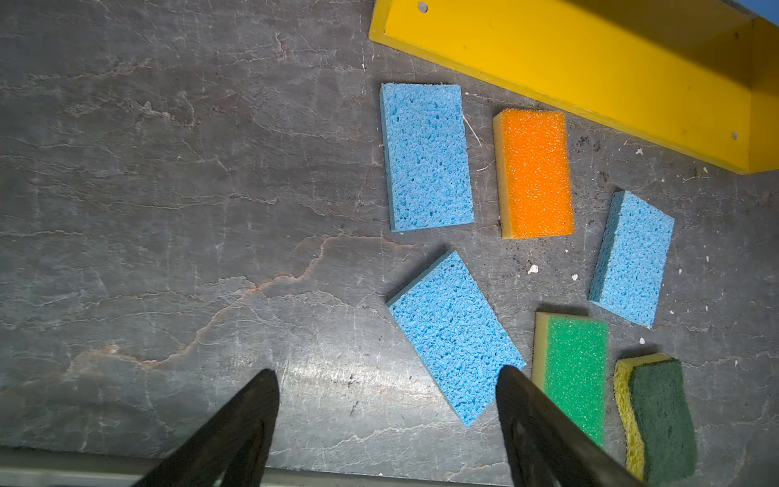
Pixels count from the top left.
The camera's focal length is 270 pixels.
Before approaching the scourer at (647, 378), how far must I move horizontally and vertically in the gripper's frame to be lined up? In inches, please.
In the tool frame, pointing the fingers straight at the scourer at (647, 378) calls for a shift of 10.4 in to the right and 6.3 in down.
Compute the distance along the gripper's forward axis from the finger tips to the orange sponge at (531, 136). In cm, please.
Looks like 20.7 cm.
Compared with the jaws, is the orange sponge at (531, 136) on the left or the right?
I'm going with right.
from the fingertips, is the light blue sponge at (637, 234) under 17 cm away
no
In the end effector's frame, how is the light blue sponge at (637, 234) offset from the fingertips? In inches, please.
Shift 10.7 in to the right, 1.8 in down and 7.7 in forward.
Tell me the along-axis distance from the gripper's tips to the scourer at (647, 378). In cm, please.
I'd say 11.9 cm.
